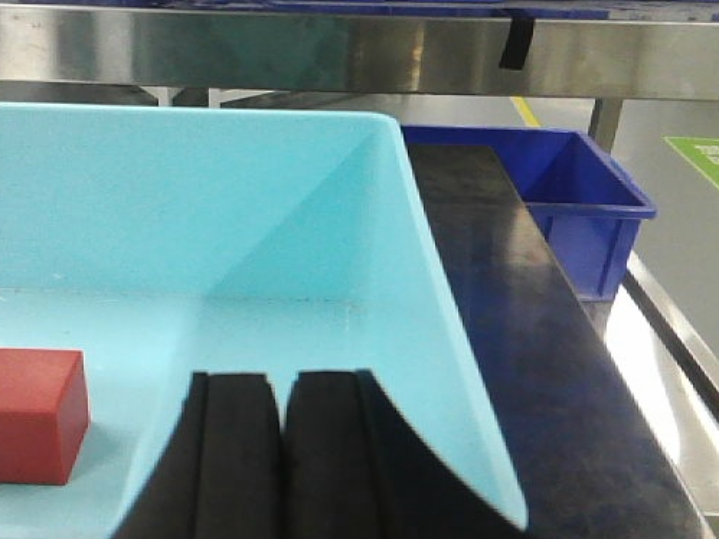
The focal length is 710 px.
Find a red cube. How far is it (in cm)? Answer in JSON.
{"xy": [22, 414], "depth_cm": 23.9}
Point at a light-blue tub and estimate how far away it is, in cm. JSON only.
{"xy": [294, 235], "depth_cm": 35.7}
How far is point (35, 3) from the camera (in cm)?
54.4
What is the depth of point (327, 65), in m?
0.546
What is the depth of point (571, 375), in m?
0.329
